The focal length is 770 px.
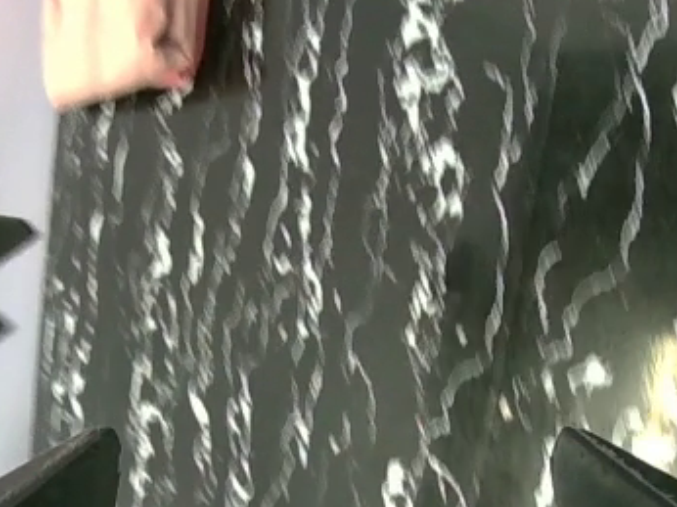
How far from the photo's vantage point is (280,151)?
1.819 ft

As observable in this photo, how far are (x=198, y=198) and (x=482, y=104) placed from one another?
0.903 ft

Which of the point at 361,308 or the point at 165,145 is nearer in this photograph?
the point at 361,308

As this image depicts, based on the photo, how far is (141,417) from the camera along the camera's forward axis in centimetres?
67.3

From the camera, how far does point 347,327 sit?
495 mm

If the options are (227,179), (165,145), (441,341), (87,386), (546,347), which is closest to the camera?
(546,347)

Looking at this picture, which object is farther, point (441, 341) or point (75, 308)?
point (75, 308)

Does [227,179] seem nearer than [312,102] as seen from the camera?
No

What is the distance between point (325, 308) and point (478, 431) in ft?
0.467

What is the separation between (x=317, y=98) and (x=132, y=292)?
0.276 metres

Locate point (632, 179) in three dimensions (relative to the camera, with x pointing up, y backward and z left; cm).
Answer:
(3.5, -36.6, -13.9)

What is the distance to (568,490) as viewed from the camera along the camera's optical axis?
139 millimetres

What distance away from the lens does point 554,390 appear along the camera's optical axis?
0.385 m

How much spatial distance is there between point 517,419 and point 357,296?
0.452ft

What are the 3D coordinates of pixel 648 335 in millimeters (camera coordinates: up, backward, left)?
(-38, -352, -144)

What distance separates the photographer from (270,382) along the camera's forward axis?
548 mm

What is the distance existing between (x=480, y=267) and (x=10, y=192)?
1.981 ft

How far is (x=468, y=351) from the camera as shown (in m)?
0.425

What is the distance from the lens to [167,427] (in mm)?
643

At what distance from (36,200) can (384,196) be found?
0.524 metres

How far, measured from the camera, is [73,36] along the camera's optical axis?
2.320 feet

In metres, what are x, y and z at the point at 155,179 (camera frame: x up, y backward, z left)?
(0.063, -0.676, 0.158)

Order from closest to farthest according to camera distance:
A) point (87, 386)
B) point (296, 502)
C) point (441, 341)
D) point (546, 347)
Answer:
1. point (546, 347)
2. point (441, 341)
3. point (296, 502)
4. point (87, 386)
